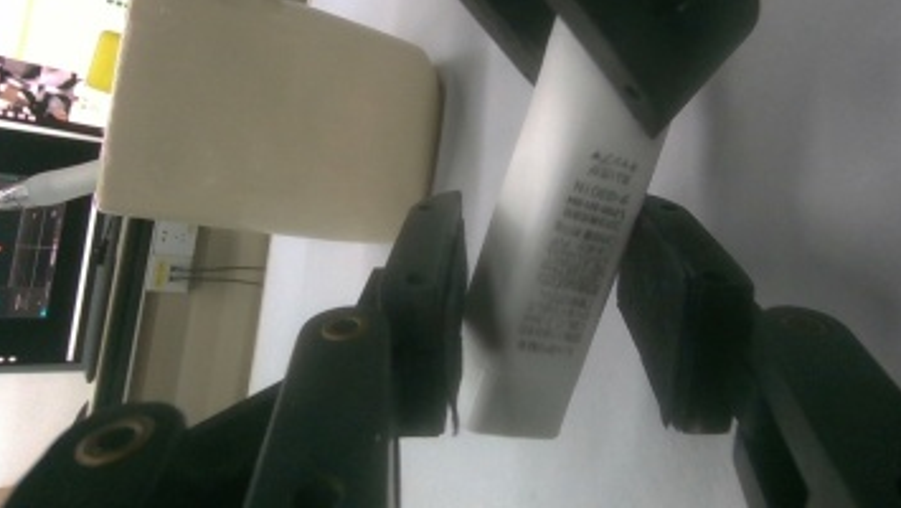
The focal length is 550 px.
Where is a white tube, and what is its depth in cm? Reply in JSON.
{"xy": [585, 158], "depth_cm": 9.0}
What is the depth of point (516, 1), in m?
0.102
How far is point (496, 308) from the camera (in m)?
0.094
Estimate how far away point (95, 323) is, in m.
1.444
